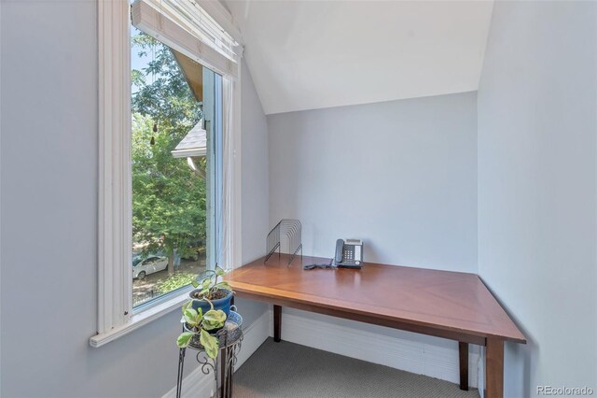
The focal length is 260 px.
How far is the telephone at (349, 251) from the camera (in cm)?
182.5
